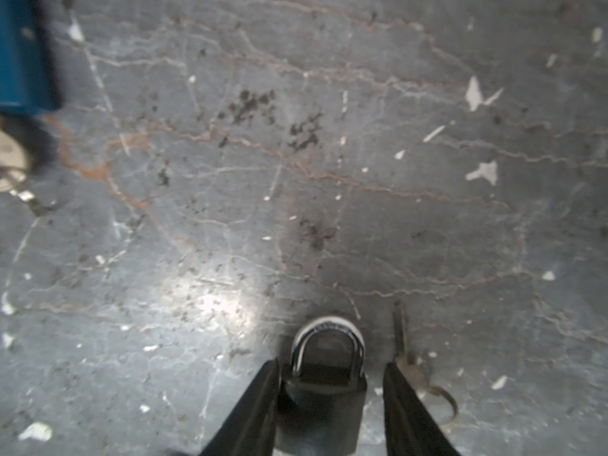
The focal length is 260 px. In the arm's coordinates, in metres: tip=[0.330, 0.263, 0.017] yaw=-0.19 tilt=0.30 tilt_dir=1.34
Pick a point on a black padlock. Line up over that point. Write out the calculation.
Black padlock: pixel (322, 393)
Spot straight below the gripper: (328, 373)
Error right in the image ≈ -0.002 m
Error up in the image ≈ 0.002 m
Image right, in the arm's axes = (cos(yaw), sin(yaw)) = (cos(-0.19), sin(-0.19)) = (0.982, -0.189)
Image up, in the arm's axes = (-sin(yaw), cos(yaw)) = (0.189, 0.982)
Move = error right * image right + error up * image up = -0.002 * (0.982, -0.189) + 0.002 * (0.189, 0.982) = (-0.002, 0.002) m
New position = tip + move = (0.330, 0.263) + (-0.002, 0.002) = (0.328, 0.265) m
Distance to move = sqrt((-0.002)^2 + 0.002^2) = 0.003 m
Lined up before the move (within 0.02 m)? 0.003 < 0.02, so yes
